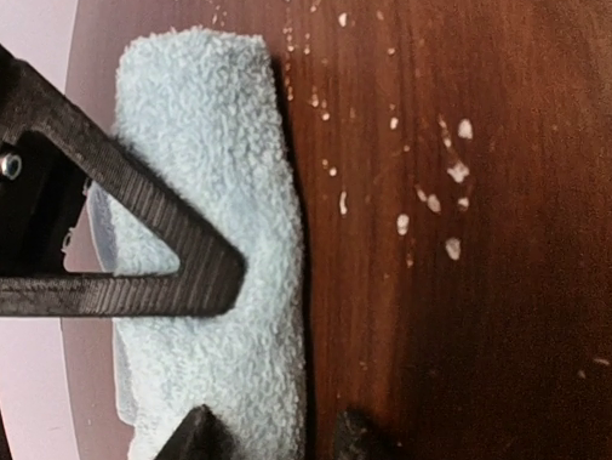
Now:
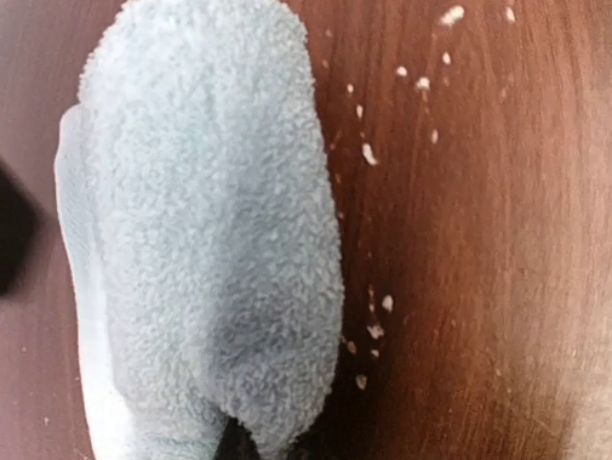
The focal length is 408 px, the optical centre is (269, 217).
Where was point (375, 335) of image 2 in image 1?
[459, 178]
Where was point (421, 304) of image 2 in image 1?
[506, 117]
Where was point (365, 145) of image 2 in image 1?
out of view
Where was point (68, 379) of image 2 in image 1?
hidden
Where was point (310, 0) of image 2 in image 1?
out of view
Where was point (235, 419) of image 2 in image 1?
moved
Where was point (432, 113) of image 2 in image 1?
out of view
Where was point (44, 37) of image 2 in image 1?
[121, 32]
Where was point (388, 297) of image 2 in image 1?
[464, 123]
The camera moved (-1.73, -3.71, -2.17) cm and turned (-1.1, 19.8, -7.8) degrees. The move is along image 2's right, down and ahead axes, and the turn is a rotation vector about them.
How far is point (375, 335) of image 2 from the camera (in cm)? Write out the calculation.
Same point in image 1: (459, 178)
Lens distortion: too large to triangulate
Depth ≈ 10.3 cm
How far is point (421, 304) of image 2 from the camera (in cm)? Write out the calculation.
Same point in image 1: (506, 117)
Lens distortion: too large to triangulate
Depth ≈ 9.7 cm
